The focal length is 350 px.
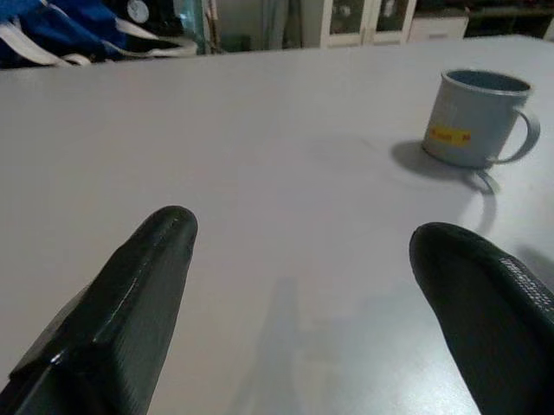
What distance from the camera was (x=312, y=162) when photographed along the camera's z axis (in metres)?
0.355

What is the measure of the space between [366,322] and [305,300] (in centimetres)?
3.7

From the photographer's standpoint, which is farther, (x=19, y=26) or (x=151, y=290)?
(x=19, y=26)

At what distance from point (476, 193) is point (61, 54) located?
2.488 feet

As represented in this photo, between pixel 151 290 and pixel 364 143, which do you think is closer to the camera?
pixel 151 290

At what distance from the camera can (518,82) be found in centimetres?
34.4

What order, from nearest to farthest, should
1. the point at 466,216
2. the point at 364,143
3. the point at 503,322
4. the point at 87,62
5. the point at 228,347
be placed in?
the point at 503,322 → the point at 228,347 → the point at 466,216 → the point at 364,143 → the point at 87,62

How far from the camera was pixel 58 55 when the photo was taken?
2.223 feet

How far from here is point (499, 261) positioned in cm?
7.3

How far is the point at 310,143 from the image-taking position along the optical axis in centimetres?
39.1

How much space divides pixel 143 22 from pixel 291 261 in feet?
2.822

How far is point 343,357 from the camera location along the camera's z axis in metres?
0.186

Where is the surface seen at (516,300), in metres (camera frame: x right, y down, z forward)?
(0.044, 0.017, 0.066)

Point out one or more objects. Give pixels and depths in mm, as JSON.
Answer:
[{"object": "mug", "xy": [471, 118], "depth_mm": 331}]

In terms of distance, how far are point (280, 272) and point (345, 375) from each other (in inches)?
3.00

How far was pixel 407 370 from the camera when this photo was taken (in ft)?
0.594

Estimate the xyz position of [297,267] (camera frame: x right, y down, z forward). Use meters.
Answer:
(0.012, 0.040, 0.236)

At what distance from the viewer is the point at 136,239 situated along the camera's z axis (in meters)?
0.080
